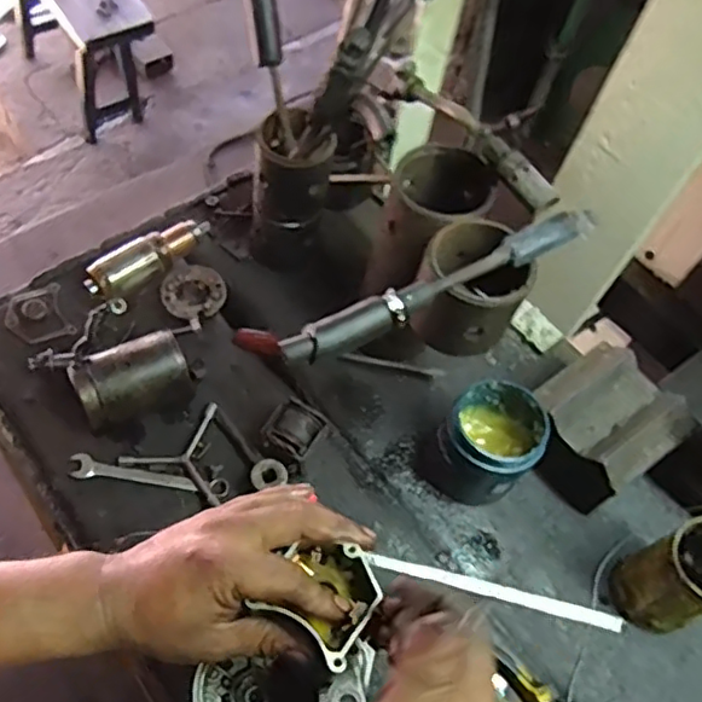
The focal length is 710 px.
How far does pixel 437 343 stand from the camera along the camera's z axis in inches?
25.23

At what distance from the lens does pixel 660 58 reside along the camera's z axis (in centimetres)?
76.6

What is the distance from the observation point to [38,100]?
253.7 centimetres

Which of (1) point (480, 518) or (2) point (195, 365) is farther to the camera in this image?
(2) point (195, 365)

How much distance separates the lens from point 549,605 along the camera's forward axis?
68.0 cm

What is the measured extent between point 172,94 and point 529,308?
2196 millimetres

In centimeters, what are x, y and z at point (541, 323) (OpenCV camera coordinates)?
(21.1, -2.8, 84.7)

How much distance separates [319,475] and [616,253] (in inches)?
18.10

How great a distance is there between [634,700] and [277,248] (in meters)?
0.59

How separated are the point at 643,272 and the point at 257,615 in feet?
3.56

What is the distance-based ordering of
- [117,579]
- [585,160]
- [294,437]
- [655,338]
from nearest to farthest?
1. [117,579]
2. [294,437]
3. [585,160]
4. [655,338]

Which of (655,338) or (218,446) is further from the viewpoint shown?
(655,338)

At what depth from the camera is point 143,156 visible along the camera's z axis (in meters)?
2.60

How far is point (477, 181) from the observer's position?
0.69m

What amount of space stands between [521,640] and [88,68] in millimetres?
2526

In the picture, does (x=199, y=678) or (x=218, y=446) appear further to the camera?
(x=218, y=446)

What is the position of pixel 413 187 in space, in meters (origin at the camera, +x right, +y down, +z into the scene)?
(0.055, -0.151, 0.700)

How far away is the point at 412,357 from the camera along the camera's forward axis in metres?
0.83

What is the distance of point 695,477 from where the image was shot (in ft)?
2.45

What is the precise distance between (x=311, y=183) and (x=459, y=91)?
5.574 ft

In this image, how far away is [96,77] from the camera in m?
2.51

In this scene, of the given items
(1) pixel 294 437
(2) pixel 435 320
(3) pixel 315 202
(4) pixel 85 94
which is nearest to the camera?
(2) pixel 435 320

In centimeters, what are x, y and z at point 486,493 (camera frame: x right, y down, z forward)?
(13.1, 14.4, 71.7)
